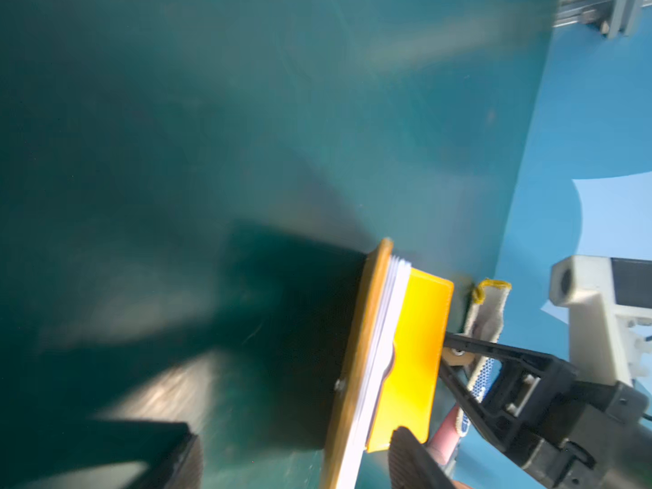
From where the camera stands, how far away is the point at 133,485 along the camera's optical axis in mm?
71

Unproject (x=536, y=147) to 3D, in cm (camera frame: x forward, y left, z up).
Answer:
(59.9, -36.5, 15.4)

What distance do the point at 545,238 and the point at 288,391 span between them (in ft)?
2.030

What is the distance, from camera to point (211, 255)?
0.083m

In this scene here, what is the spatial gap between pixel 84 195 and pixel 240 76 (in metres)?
0.050

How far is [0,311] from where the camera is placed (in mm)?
47

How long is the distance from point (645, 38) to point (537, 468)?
661 millimetres

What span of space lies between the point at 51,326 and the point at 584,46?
0.775 metres

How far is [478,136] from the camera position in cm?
30.4

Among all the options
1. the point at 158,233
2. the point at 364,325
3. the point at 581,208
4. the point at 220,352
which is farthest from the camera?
the point at 581,208

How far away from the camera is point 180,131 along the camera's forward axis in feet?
0.235

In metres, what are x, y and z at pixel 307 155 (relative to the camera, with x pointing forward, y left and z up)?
(0.111, 0.007, 0.029)

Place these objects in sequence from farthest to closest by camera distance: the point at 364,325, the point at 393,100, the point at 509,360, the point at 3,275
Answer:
1. the point at 509,360
2. the point at 393,100
3. the point at 364,325
4. the point at 3,275

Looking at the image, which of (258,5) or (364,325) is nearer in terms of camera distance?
(258,5)

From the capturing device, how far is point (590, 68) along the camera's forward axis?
57.9cm

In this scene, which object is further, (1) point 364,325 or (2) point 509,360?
(2) point 509,360

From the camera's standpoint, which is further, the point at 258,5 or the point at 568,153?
the point at 568,153

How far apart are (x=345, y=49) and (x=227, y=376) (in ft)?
0.388

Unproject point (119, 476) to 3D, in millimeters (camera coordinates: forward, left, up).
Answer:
(67, 53, -56)

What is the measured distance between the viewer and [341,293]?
146 millimetres

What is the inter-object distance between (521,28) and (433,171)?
25.2cm

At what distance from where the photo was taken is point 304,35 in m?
0.103

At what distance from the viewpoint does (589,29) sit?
0.582 m
